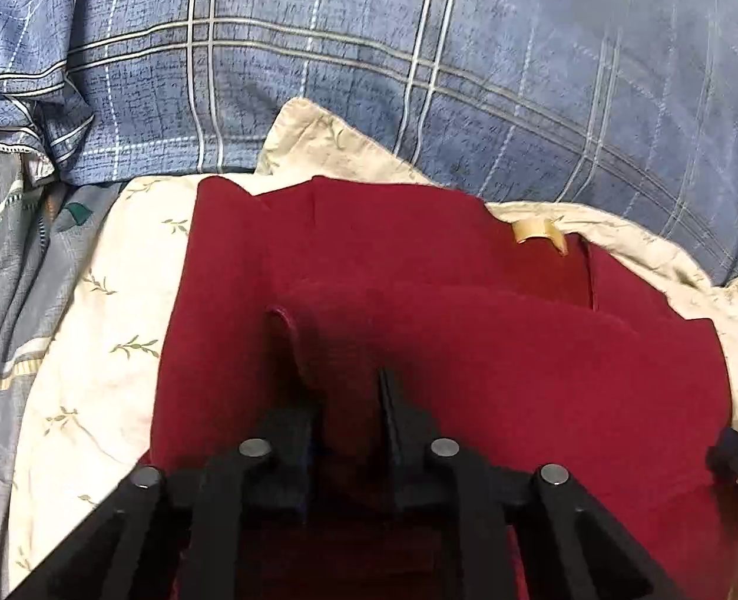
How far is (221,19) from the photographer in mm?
159

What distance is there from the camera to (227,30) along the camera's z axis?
0.538 feet

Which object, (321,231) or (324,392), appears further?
(321,231)

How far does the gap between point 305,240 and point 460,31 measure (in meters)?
0.173

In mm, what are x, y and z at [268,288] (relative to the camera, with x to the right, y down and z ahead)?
(-37, -4, 131)

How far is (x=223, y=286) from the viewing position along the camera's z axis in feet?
0.404

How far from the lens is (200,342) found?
110mm

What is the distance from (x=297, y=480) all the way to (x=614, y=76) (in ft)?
1.098

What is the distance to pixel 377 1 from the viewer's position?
0.171 meters

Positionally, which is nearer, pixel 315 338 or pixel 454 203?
pixel 315 338

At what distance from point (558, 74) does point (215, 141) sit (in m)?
0.255

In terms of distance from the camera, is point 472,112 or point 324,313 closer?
point 324,313

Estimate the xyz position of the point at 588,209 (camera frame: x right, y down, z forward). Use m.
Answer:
(0.187, -0.074, 0.261)

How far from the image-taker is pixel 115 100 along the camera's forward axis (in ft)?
0.596

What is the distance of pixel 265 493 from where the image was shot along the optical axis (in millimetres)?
68

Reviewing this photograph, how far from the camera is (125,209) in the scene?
17.8 cm

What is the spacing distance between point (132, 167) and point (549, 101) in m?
0.310

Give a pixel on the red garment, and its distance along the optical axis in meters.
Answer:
(484, 348), 0.141 meters
